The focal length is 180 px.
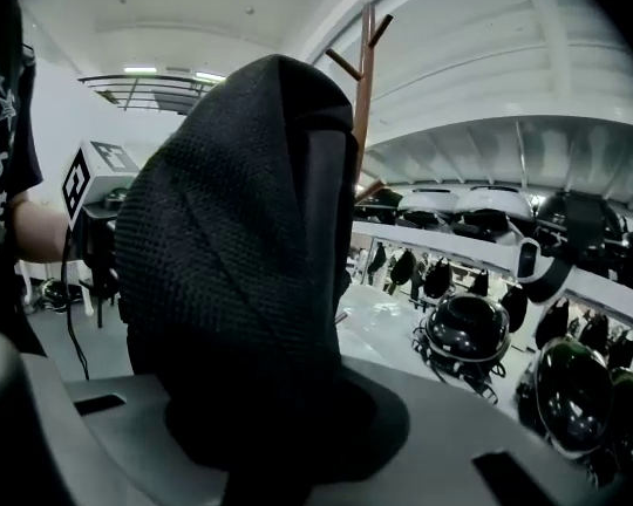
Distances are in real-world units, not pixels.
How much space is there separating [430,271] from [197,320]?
127.1 centimetres

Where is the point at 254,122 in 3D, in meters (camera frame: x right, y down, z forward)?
(-0.032, -0.072, 0.082)

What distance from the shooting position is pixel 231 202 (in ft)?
0.24

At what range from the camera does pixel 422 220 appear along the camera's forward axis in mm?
653

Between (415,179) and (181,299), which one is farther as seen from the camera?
(415,179)

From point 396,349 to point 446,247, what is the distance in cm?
40.9

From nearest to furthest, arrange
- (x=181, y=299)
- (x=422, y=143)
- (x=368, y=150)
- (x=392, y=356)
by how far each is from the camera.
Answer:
(x=181, y=299) → (x=392, y=356) → (x=422, y=143) → (x=368, y=150)

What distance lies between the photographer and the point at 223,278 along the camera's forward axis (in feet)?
0.22

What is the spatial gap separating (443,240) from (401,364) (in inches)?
16.97

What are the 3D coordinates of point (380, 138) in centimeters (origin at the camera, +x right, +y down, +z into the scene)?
(30.6, -53.1, 74.4)

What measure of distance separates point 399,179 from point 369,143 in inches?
21.33

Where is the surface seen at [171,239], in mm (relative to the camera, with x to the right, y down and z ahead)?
(-59, -6, 59)

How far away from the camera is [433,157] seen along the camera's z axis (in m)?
0.77

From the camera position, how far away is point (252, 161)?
8.0cm

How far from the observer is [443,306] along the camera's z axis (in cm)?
62.6

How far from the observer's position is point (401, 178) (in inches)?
46.69

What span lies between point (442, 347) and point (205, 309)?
696 millimetres

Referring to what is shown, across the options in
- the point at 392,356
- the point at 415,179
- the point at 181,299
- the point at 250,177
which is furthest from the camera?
the point at 415,179

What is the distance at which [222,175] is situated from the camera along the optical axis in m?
0.07

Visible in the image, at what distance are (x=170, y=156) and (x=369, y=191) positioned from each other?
0.30 m

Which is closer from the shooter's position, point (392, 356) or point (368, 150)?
point (392, 356)

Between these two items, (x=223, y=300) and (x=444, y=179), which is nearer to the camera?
(x=223, y=300)

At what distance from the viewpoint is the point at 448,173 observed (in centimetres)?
88.7
